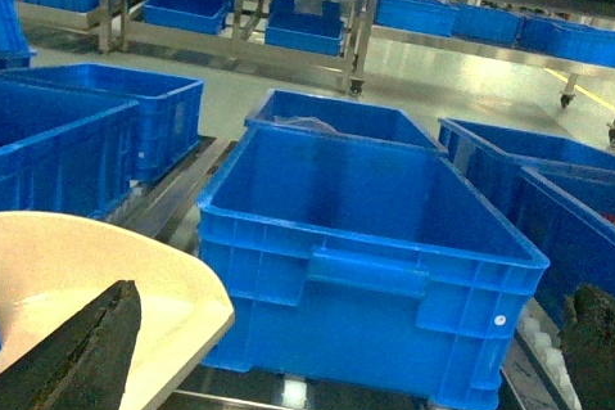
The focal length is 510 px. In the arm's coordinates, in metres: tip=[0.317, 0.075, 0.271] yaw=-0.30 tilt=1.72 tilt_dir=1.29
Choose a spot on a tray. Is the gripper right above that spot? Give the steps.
Tray: at (86, 280)
Going straight down, the gripper lands: below the image
Offset right in the image ≈ -0.126 m
Offset up in the image ≈ 0.206 m
Image right, in the arm's axes = (cos(yaw), sin(yaw)) = (cos(-0.30), sin(-0.30)) = (0.955, -0.296)
Image up, in the arm's axes = (-sin(yaw), cos(yaw)) = (0.296, 0.955)
Move = offset right * image right + offset up * image up = -0.126 * (0.955, -0.296) + 0.206 * (0.296, 0.955) = (-0.059, 0.234) m
Target = tip + move = (0.317, 0.075) + (-0.059, 0.234) = (0.258, 0.309) m
Distance to move = sqrt((-0.059)^2 + 0.234^2) = 0.241 m
Lined up (within 0.02 m)? 0.241 >= 0.02, so no
